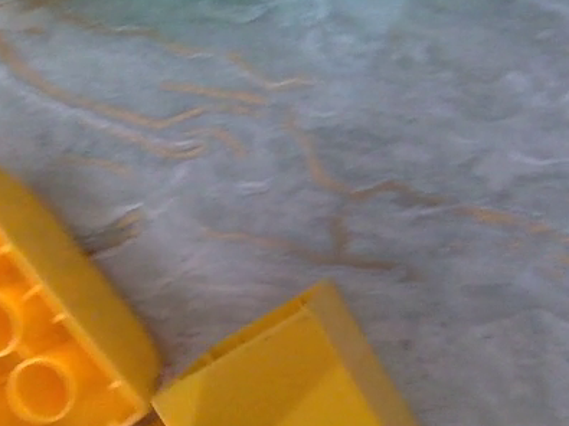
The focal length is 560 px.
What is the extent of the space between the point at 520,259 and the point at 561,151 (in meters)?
0.02

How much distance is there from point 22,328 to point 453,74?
0.10 m

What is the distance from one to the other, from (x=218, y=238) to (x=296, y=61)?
41 mm

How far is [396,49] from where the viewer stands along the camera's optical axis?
0.381ft

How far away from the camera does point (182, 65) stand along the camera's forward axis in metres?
0.12

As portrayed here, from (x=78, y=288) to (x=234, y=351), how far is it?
39mm

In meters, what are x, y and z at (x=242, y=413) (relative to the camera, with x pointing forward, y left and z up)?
(0.092, 0.007, -0.033)

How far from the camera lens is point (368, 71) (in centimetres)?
11.7

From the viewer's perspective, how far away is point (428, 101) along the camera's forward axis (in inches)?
4.53

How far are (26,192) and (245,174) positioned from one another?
4.5cm

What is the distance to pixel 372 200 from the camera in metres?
0.12

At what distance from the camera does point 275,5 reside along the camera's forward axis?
0.12 m

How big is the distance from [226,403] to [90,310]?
1.41 inches

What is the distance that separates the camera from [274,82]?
0.12 m

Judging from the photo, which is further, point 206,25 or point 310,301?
point 206,25

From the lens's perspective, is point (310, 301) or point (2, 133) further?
point (2, 133)

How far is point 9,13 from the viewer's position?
5.15 inches

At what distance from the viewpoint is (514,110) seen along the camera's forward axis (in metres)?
0.11

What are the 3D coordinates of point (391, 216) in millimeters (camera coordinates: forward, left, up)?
(117, -23, -1)

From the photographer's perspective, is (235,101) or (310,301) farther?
(235,101)

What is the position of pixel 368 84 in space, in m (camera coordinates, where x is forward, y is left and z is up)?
(0.117, -0.017, 0.027)
